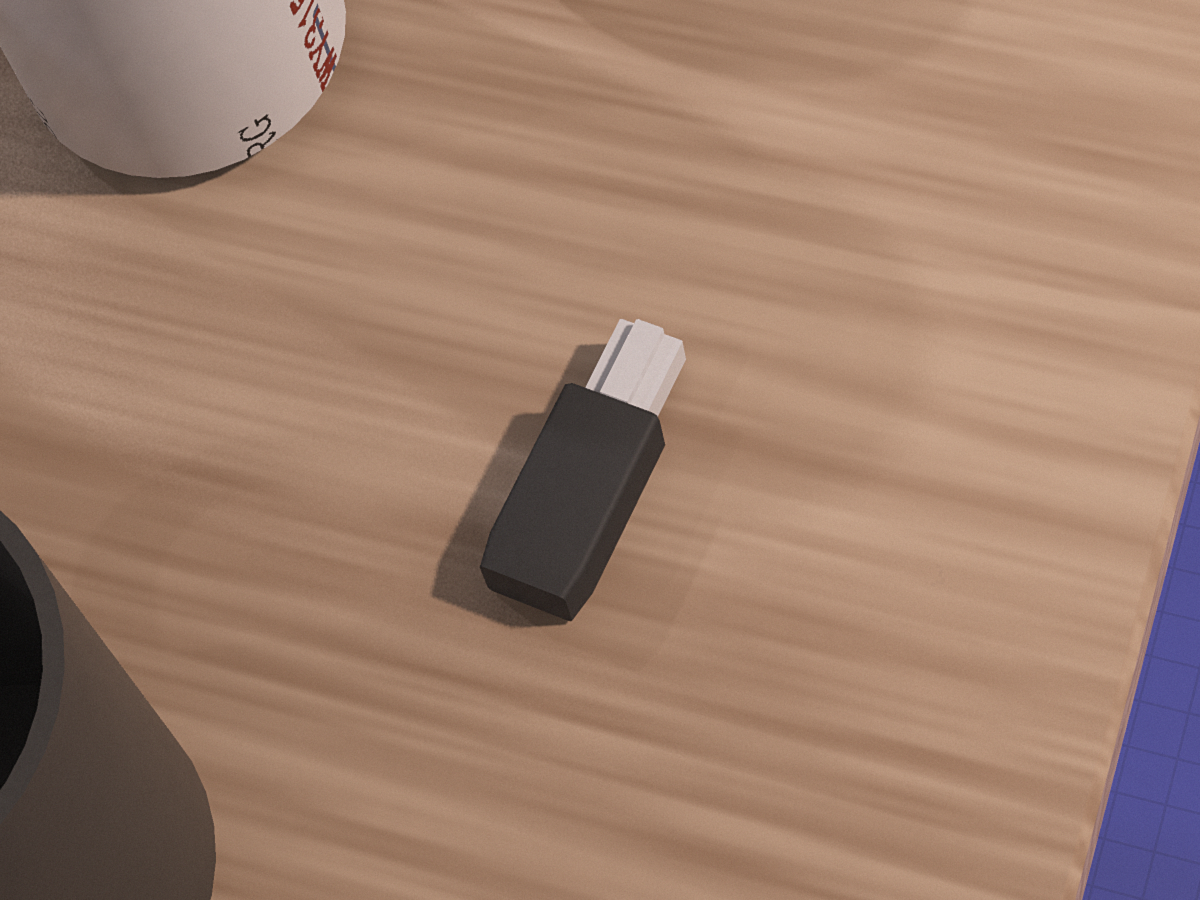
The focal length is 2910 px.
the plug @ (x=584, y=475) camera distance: 0.477 meters
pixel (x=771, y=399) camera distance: 0.492 meters
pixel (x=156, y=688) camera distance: 0.483 meters
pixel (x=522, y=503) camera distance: 0.476 meters
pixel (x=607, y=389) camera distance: 0.484 meters
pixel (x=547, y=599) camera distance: 0.473 meters
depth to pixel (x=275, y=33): 0.497 meters
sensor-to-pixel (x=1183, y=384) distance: 0.484 meters
